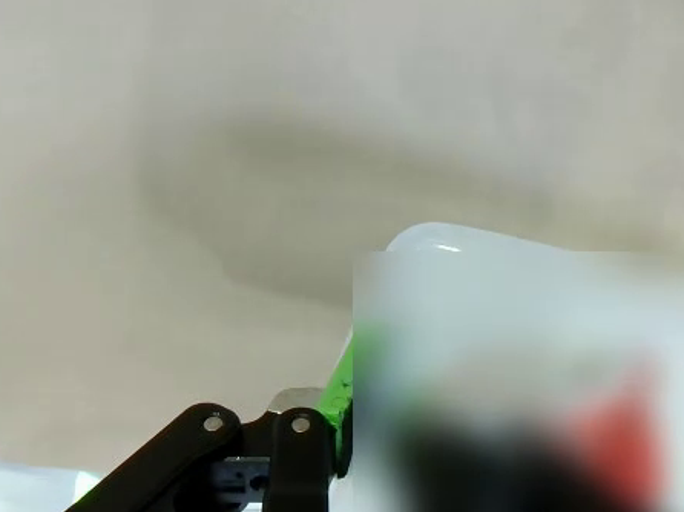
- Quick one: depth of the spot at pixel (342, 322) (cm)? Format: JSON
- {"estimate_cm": 35.4}
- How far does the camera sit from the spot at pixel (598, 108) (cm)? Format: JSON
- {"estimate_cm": 33.0}
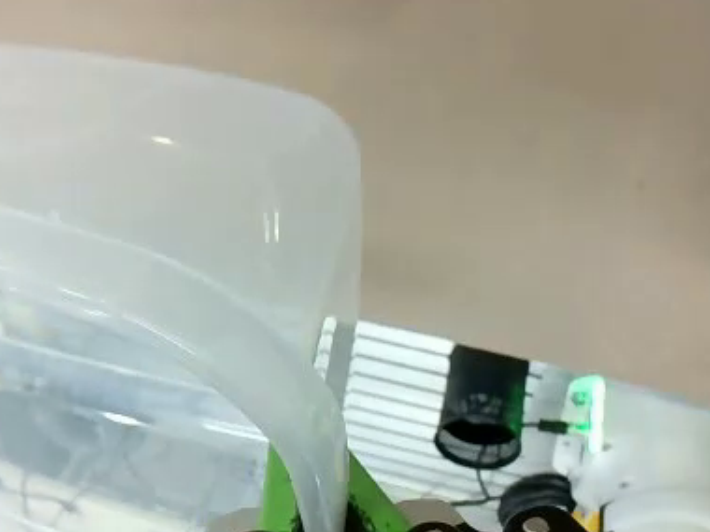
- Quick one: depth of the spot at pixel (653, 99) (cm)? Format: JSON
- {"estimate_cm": 29.8}
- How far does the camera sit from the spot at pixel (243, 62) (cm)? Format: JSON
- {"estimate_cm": 33.7}
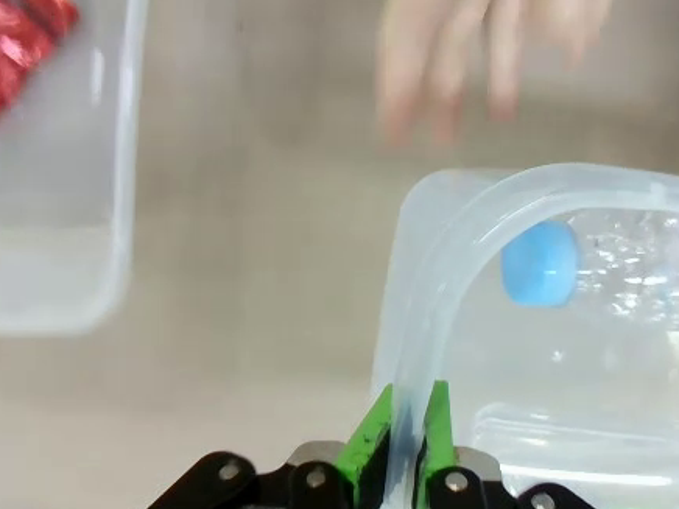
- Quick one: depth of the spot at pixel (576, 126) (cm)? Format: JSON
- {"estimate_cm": 39.0}
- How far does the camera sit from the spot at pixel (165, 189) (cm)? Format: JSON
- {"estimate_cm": 37.1}
